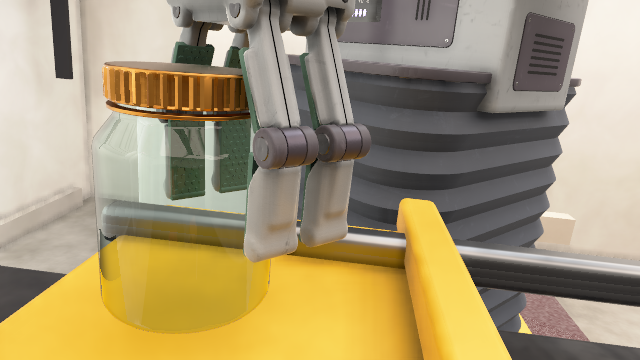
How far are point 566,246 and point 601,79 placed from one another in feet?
3.496

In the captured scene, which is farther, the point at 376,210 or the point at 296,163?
the point at 376,210

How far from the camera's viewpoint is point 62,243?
2373mm

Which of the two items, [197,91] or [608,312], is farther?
[608,312]

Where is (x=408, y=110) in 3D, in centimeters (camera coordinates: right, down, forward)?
(9.4, -7.3, 46.5)

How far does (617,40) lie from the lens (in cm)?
252.3

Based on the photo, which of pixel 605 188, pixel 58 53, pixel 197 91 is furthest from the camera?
pixel 605 188

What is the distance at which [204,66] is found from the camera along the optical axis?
0.212m

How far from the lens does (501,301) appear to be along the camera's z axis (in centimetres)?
65.6

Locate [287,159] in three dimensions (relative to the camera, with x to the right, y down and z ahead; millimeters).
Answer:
(-12, -8, 166)

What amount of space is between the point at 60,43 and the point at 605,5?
9.850 ft

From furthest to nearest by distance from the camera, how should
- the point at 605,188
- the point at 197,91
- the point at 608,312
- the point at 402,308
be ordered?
the point at 605,188, the point at 608,312, the point at 402,308, the point at 197,91

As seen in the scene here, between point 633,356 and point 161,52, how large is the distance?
2.911 m

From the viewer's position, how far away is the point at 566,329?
1976 millimetres

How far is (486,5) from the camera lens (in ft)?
1.528

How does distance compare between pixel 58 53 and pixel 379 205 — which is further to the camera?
pixel 58 53

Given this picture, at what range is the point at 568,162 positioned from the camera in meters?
2.730

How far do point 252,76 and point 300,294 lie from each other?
145mm

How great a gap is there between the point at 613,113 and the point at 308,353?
302.9 centimetres

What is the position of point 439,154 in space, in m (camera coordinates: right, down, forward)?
(0.130, -0.028, 0.479)

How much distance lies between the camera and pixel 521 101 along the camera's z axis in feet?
1.659

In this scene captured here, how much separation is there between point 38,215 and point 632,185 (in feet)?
11.681

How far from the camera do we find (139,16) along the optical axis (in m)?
2.735
